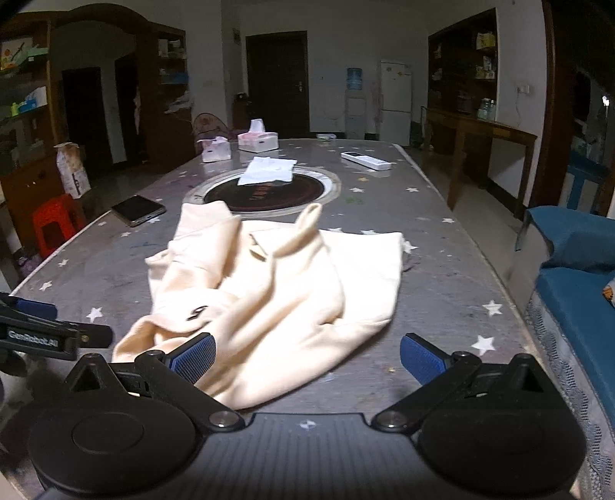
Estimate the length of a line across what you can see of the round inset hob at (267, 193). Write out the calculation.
Real size ≈ 23.6 cm
Opposite edges: (204, 198), (324, 189)
Apparent size = √((324 - 204)² + (198 - 189)²) = 120 px
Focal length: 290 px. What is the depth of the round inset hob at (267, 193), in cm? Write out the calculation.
Depth = focal length × real size / apparent size = 290 × 23.6 / 120 = 57.0 cm
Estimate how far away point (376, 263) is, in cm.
29.7
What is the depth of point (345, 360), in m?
0.210
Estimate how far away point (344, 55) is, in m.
3.765
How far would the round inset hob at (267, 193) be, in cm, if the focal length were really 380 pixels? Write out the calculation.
Depth = focal length × real size / apparent size = 380 × 23.6 / 120 = 74.7 cm
